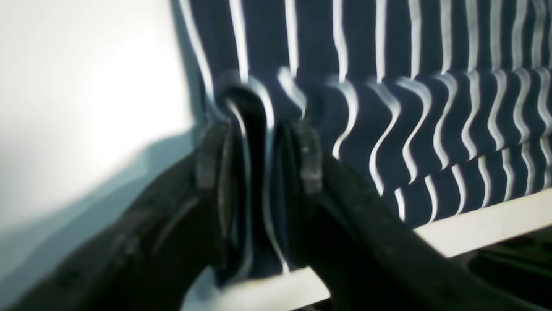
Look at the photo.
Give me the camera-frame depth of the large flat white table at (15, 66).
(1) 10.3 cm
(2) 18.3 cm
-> (1)
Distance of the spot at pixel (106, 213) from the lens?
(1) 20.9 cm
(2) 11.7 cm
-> (2)
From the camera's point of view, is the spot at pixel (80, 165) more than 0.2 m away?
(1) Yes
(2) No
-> (2)
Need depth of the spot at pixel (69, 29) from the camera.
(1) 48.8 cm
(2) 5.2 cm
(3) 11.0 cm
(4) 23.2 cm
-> (3)
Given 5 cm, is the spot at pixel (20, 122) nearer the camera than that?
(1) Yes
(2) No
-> (2)
